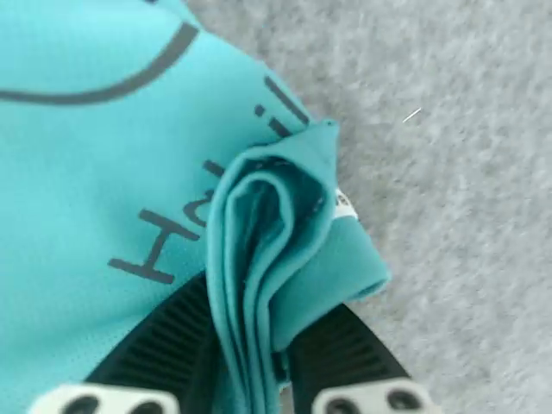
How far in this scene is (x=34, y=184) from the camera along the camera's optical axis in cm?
10.1

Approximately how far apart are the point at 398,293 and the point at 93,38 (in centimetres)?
15.2

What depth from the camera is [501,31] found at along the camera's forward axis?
154 mm

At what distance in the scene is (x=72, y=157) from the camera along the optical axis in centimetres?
10.1

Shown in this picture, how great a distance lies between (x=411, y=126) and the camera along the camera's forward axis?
0.492 ft

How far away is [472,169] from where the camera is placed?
0.562 ft

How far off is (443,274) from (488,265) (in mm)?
30

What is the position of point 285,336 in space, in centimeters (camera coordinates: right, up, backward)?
(0.1, -3.3, -9.9)

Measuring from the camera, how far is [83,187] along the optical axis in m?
0.105

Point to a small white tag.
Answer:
[344,206]

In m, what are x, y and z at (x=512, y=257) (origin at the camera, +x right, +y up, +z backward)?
(0.121, -0.026, -0.205)

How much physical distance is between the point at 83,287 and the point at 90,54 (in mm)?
65

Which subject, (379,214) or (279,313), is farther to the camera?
(379,214)

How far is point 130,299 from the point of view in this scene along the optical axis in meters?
0.120

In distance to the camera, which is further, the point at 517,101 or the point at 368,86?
the point at 517,101

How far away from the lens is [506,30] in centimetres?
15.4

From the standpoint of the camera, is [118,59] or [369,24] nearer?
[118,59]

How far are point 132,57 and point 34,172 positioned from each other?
39 mm
